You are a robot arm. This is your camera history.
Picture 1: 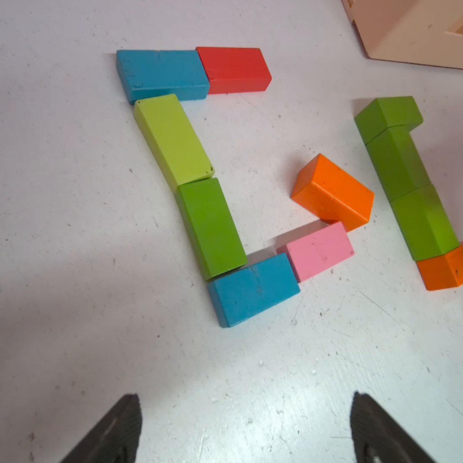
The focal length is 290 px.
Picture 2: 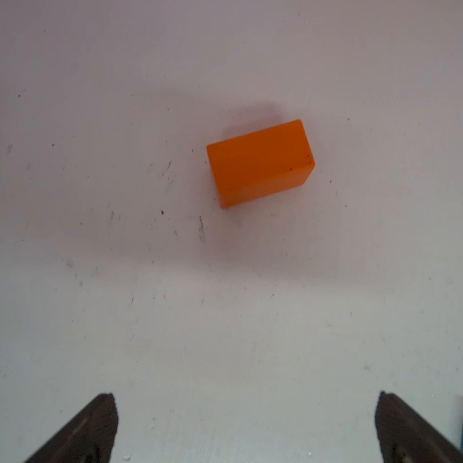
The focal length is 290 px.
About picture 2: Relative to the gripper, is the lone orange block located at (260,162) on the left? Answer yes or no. no
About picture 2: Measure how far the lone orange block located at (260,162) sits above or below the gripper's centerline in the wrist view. Jog 2.1 in up.
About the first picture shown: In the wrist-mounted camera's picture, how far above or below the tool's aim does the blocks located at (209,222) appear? About 0.7 in up.
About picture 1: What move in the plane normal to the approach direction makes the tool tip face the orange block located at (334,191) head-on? I'd say 2.8 in right and 1.0 in up.
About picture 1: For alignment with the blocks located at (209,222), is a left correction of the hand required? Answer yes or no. yes
